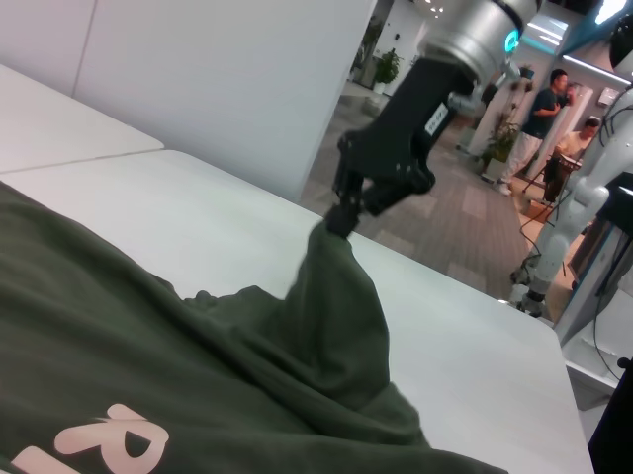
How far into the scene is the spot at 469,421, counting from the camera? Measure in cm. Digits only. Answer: 48.2
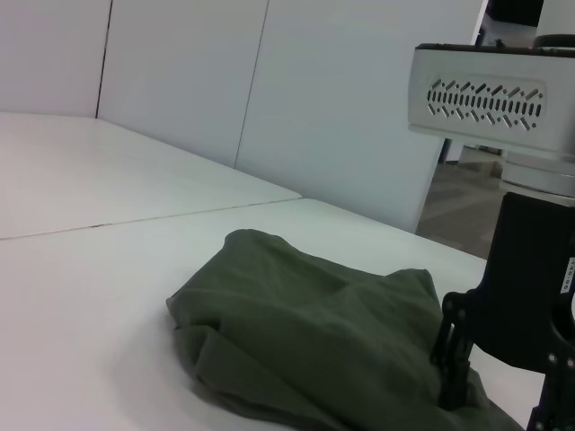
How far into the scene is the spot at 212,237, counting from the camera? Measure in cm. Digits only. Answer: 66.1
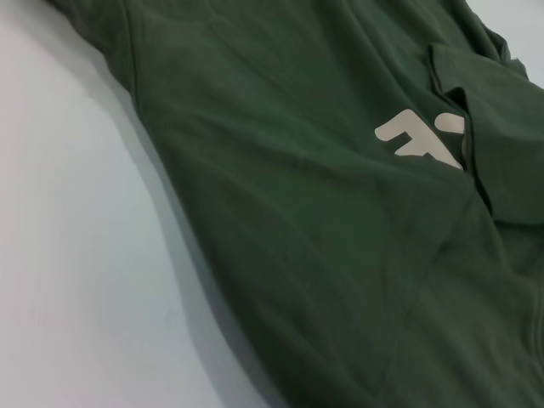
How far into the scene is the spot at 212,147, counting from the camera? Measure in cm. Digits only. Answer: 24.5
